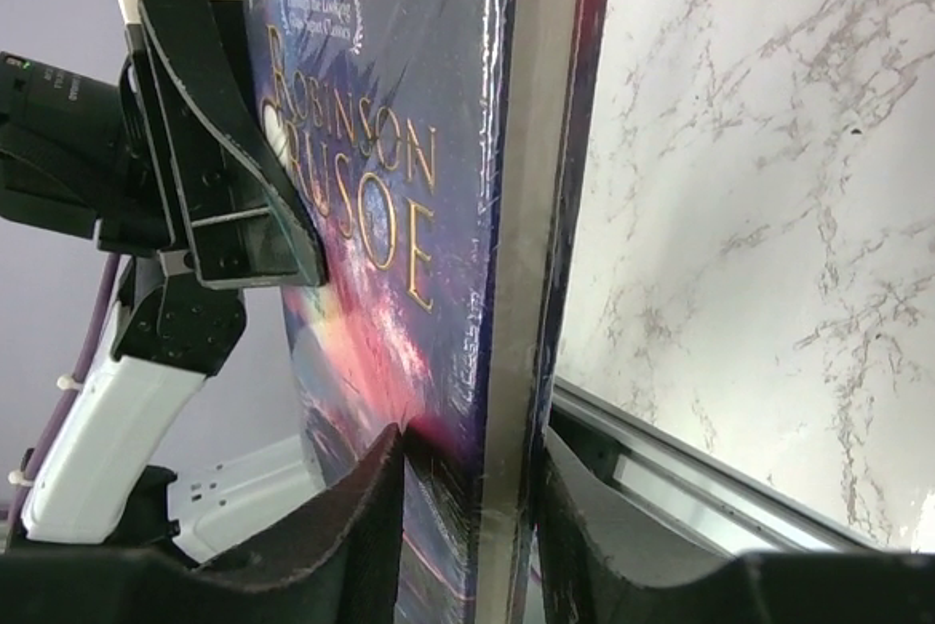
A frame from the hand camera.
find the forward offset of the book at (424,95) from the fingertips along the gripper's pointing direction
About 1.8 centimeters
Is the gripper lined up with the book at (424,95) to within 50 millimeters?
No
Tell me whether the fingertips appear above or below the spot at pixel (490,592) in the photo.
Above
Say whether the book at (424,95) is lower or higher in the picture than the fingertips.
Higher
